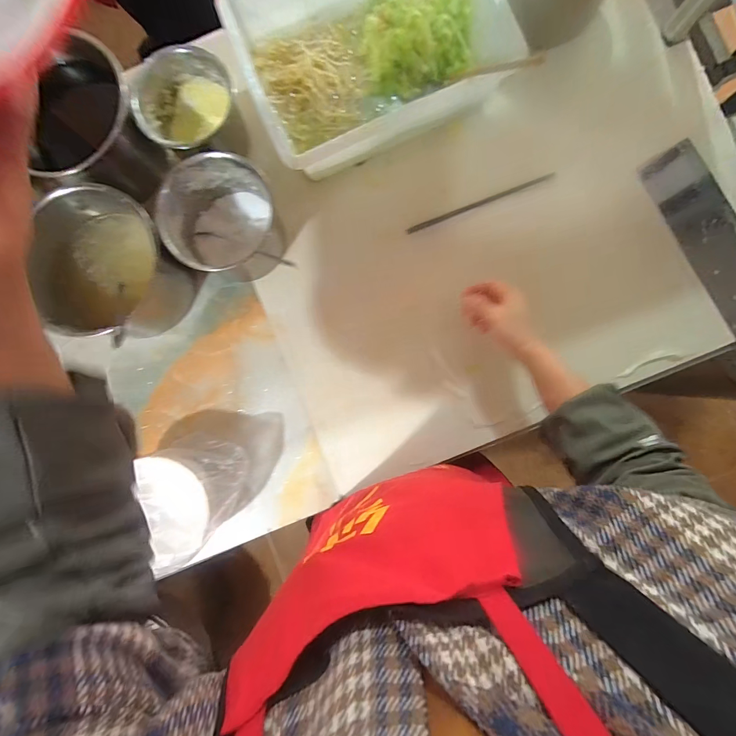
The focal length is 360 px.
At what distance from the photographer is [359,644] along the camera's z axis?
0.202 metres

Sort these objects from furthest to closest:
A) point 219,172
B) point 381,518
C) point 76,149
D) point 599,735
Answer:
point 76,149
point 219,172
point 381,518
point 599,735

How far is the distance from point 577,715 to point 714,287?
0.688m

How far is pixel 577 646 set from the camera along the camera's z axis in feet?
0.586

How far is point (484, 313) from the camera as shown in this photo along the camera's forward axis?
50.1 centimetres

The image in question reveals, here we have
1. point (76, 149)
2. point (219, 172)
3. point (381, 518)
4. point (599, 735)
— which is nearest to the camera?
point (599, 735)

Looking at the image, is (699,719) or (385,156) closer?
(699,719)

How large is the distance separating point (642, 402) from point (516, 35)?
1512 millimetres

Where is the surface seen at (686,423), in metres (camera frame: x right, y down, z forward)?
(1.257, 0.218, 1.416)

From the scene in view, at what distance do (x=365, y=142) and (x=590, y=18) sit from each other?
43.7cm

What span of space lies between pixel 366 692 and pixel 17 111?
342 mm

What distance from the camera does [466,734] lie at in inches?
6.13

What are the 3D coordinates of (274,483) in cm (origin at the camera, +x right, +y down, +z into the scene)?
(-15.2, 18.9, 58.6)

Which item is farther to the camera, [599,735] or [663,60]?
[663,60]

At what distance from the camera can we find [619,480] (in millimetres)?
363

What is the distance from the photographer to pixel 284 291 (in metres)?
0.580

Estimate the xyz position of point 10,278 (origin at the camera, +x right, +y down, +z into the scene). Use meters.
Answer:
(-0.207, -0.052, 0.208)

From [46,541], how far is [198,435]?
1.248ft

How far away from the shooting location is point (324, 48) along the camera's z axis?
1.819 ft

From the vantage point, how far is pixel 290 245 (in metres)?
0.600

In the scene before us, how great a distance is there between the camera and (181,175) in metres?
0.509

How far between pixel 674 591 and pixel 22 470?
0.371 metres

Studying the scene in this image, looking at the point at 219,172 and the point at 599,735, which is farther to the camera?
the point at 219,172
